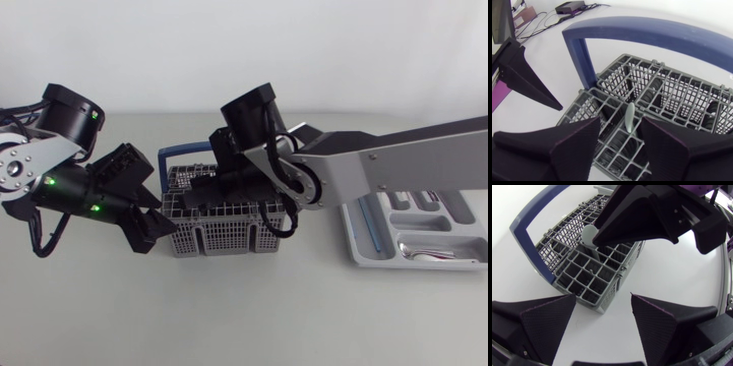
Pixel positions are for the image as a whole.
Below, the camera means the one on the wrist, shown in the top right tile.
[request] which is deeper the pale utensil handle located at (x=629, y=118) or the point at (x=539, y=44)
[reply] the point at (x=539, y=44)
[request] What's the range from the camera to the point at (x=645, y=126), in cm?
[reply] 11.8 cm
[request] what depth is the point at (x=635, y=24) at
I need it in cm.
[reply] 6.4 cm
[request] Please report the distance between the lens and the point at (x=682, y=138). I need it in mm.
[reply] 64 mm
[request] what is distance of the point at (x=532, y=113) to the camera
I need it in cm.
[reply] 33.8 cm
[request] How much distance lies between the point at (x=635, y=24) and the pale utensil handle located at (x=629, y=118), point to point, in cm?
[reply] 8.8 cm
